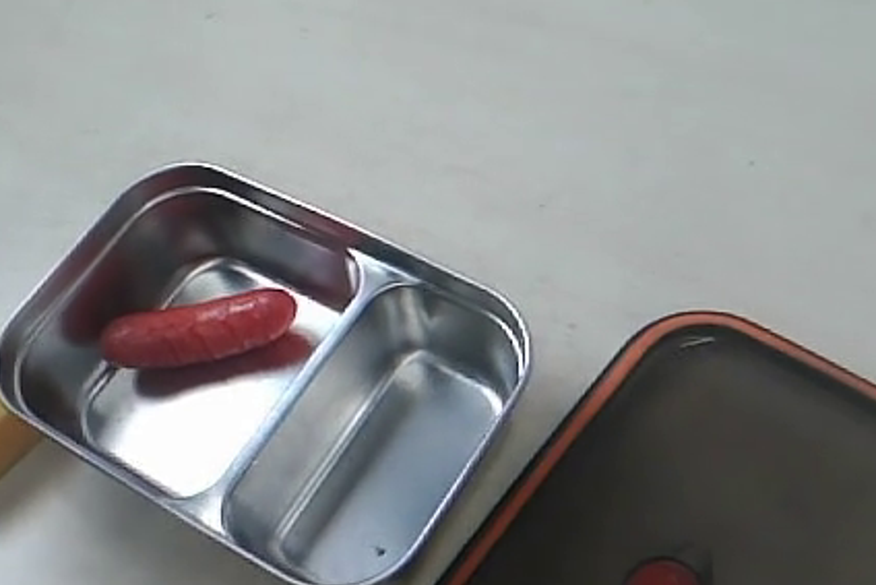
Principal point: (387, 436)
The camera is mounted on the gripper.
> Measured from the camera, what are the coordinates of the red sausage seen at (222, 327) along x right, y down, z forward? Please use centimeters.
(-7.8, -5.1, 48.3)
